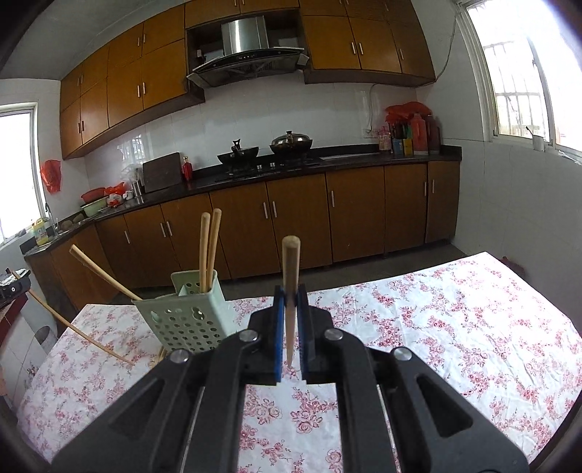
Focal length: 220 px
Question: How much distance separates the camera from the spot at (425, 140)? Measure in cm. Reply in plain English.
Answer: The spot at (425, 140) lies at roughly 145.5 centimetres from the camera.

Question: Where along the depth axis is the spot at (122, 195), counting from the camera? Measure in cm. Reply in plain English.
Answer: Measured from the camera, the spot at (122, 195) is 173.6 centimetres away.

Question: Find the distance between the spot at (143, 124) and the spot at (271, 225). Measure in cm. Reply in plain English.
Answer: A string stretched from the spot at (143, 124) to the spot at (271, 225) would measure 164.5 centimetres.

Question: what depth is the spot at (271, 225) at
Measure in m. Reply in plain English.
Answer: The spot at (271, 225) sits 1.481 metres from the camera.

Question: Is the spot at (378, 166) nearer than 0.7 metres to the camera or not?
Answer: No.

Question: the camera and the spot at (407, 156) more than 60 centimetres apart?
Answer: Yes.

